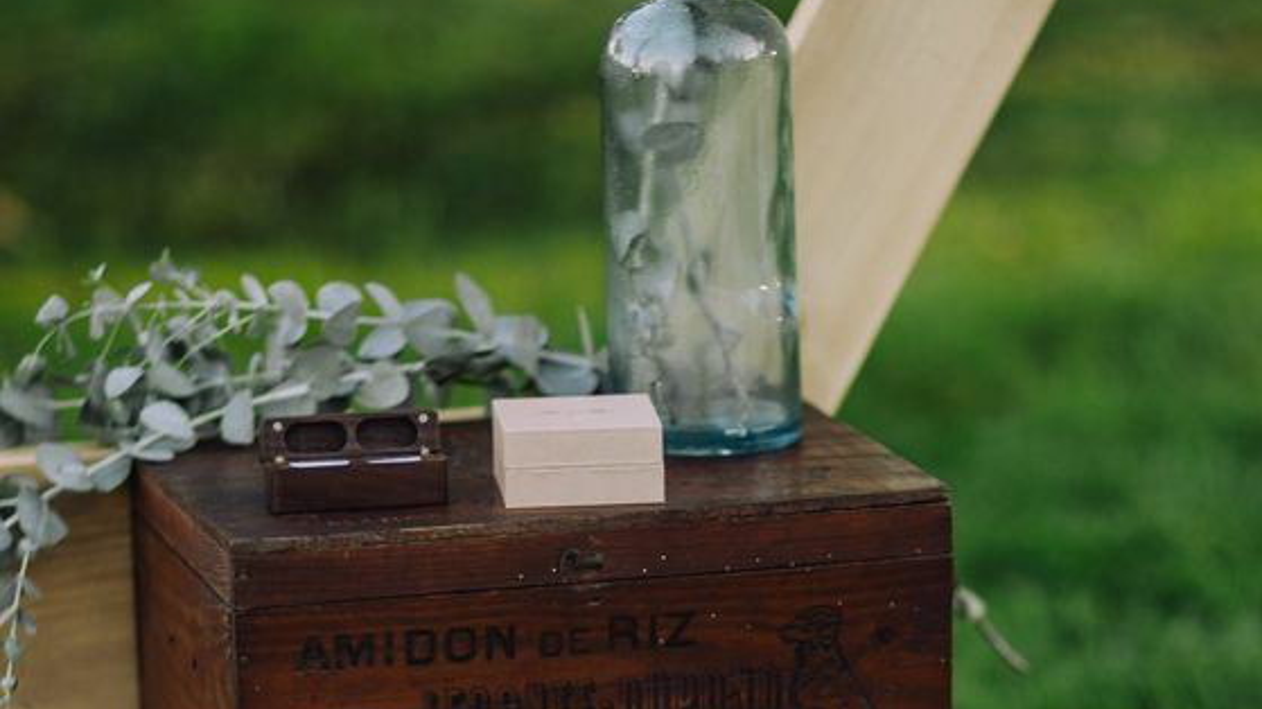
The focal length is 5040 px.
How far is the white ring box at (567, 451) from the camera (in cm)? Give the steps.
Edge pixels: (491, 454), (663, 447)
Real size ≈ 8.0 cm
Size in pixels = sqrt((663 - 491)^2 + (454 - 447)^2) = 172 px
Depth = focal length * real size / size in pixels = 5040 * 8.0 / 172 = 234.4 cm
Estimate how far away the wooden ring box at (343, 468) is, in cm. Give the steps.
Edge pixels: (263, 469), (447, 458)
Real size ≈ 8.7 cm
Size in pixels = sqrt((447 - 263)^2 + (469 - 458)^2) = 184 px
Depth = focal length * real size / size in pixels = 5040 * 8.7 / 184 = 238.3 cm
